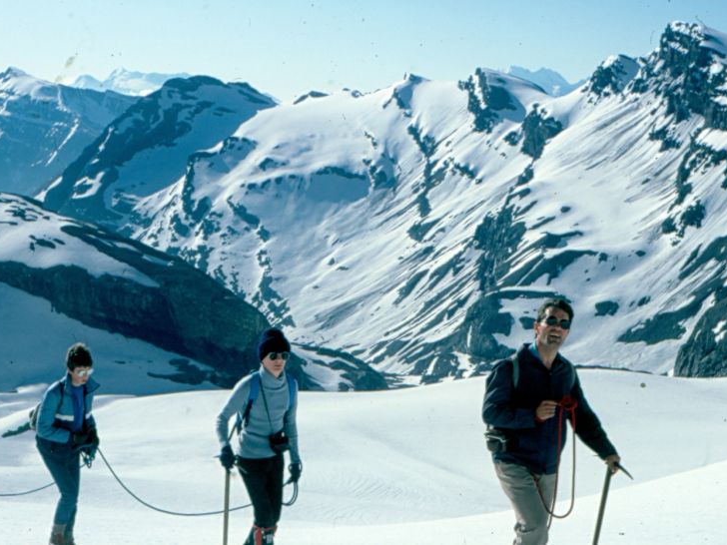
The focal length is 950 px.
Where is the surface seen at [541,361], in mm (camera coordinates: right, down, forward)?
(1687, 847, 9036)

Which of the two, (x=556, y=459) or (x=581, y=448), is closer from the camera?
(x=556, y=459)

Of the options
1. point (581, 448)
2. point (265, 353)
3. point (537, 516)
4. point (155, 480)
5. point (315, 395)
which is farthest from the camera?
point (315, 395)

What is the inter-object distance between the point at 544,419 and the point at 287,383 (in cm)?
352

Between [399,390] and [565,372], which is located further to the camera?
[399,390]

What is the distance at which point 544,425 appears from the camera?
904 centimetres

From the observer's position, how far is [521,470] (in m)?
9.05

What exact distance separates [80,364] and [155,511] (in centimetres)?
1229

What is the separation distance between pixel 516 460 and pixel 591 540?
5218mm

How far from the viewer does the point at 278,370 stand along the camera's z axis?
1099cm

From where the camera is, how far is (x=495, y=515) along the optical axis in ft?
58.6

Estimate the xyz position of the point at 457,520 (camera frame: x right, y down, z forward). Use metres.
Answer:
(1.75, 4.60, 17.67)

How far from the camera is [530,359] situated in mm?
8996

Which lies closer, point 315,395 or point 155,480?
point 155,480

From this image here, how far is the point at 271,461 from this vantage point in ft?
36.6

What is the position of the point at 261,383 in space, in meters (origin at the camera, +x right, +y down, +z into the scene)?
(-1.19, 1.29, 11.04)

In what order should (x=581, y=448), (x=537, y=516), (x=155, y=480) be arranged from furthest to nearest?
1. (x=581, y=448)
2. (x=155, y=480)
3. (x=537, y=516)

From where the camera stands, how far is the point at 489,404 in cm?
893

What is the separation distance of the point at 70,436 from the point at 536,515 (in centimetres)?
613

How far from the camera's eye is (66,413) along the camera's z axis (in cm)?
1204

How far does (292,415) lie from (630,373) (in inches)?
1349

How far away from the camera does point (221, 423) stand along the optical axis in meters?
10.9

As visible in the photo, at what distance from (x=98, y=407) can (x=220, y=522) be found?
46740 mm
